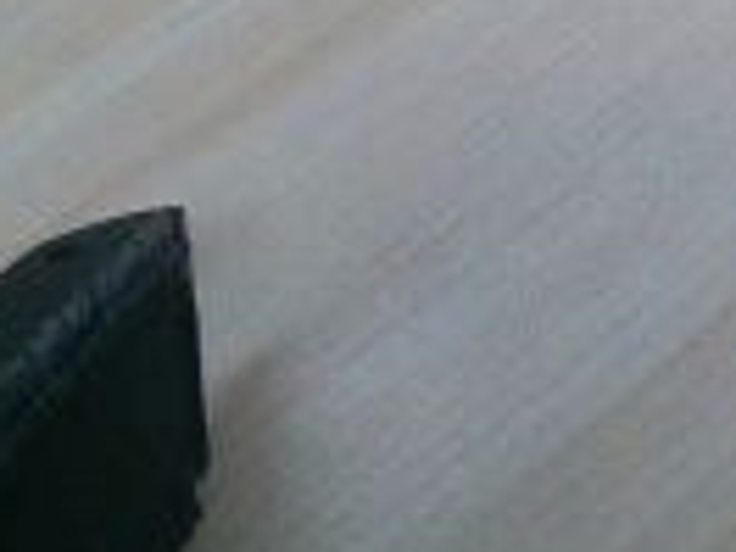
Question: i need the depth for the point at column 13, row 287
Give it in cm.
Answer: The point at column 13, row 287 sits about 8.3 centimetres away.

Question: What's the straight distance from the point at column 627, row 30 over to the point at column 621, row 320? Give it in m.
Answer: About 0.032 metres.

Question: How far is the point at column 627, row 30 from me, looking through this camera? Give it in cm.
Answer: 12.3 centimetres.

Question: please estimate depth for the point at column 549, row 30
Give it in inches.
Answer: I'd say 4.9 inches.

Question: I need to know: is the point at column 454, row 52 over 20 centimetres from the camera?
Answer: no

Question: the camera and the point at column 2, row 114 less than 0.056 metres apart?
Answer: no

